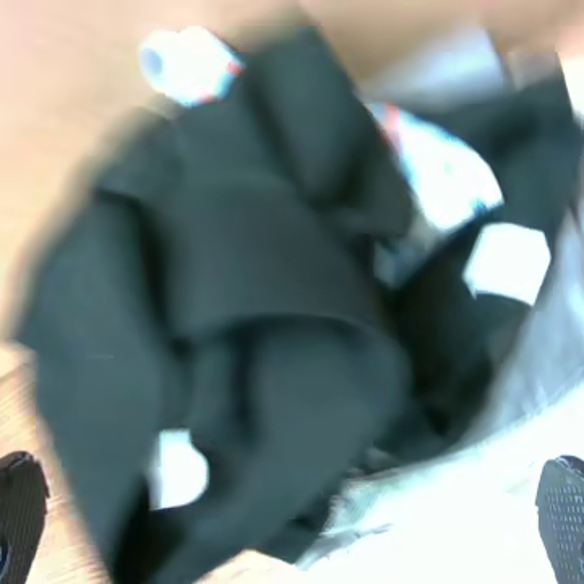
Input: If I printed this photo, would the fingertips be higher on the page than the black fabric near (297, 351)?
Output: No.
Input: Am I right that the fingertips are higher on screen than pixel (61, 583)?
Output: Yes.
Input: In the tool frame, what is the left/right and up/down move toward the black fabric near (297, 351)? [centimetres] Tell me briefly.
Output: Move the gripper 0.2 cm right and 3.5 cm down.
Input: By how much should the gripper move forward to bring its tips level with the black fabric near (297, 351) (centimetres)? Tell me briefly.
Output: Approx. 10.4 cm.
